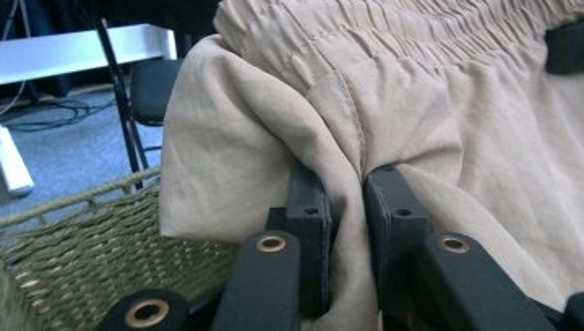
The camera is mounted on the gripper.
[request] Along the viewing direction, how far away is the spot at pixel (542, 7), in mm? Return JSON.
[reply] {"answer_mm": 179}
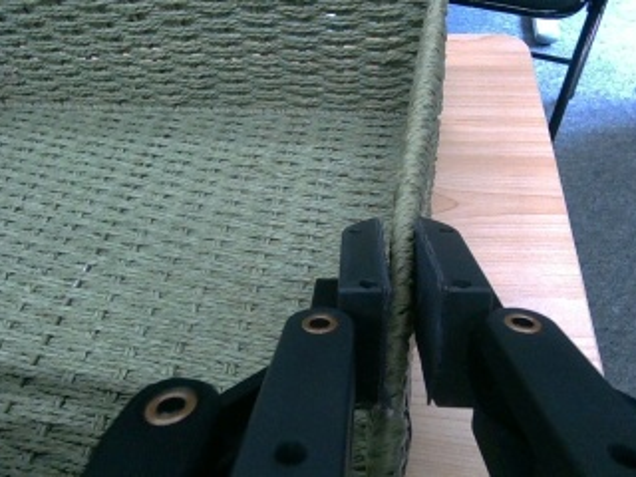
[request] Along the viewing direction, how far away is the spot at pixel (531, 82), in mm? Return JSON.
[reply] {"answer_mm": 308}
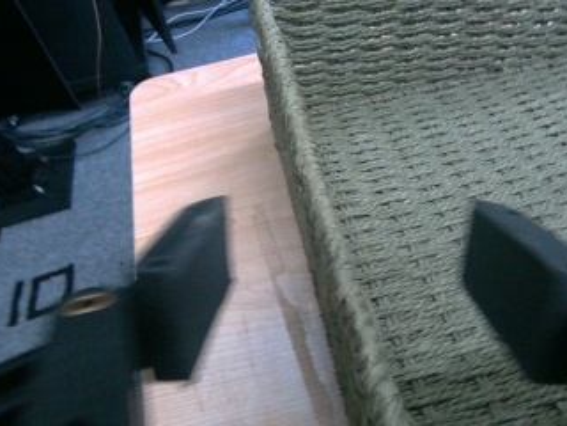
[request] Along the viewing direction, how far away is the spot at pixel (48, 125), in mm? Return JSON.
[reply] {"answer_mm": 1331}
